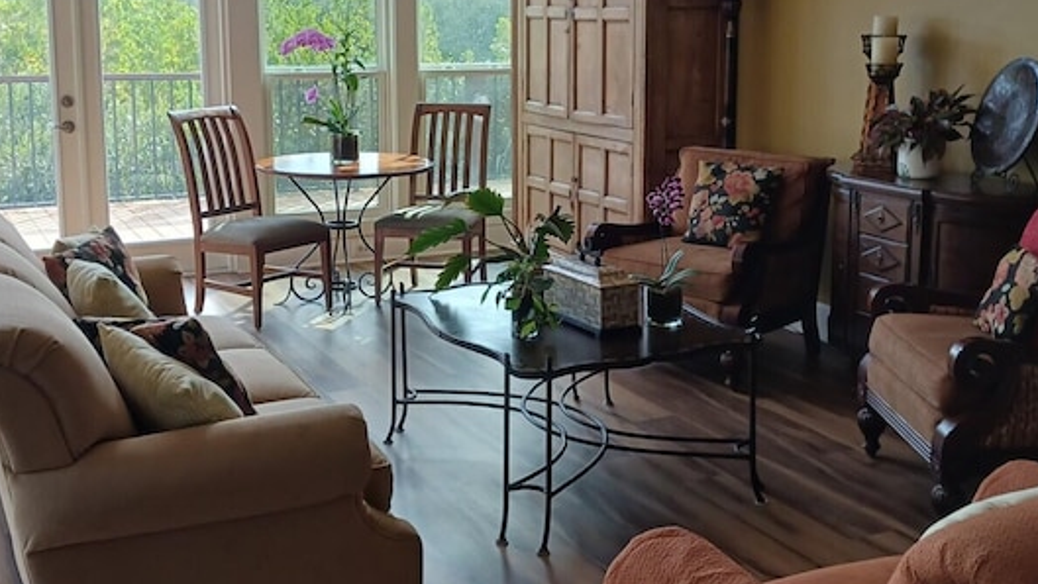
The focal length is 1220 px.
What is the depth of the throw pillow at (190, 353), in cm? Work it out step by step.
Endpoints: (132, 324), (253, 413)
Physical span ~ 33.6 cm
Span in pixels = sqrt((253 - 132)**2 + (413 - 324)**2) = 150 px
Distance from the camera = focal length * physical span / span in pixels = 1220 * 33.6 / 150 = 273.3 cm
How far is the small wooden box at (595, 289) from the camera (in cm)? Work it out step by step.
Endpoints: (549, 294), (640, 294)
Physical span ~ 27.2 cm
Span in pixels = 640 - 549 = 91 px
Distance from the camera = focal length * physical span / span in pixels = 1220 * 27.2 / 91 = 364.7 cm
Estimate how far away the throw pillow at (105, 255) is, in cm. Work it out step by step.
Endpoints: (42, 261), (133, 261)
Physical span ~ 25.9 cm
Span in pixels = 133 - 42 = 91 px
Distance from the camera = focal length * physical span / span in pixels = 1220 * 25.9 / 91 = 347.2 cm
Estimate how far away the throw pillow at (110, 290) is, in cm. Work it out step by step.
Endpoints: (66, 295), (146, 300)
Physical span ~ 19.9 cm
Span in pixels = sqrt((146 - 66)**2 + (300 - 295)**2) = 80 px
Distance from the camera = focal length * physical span / span in pixels = 1220 * 19.9 / 80 = 303.5 cm
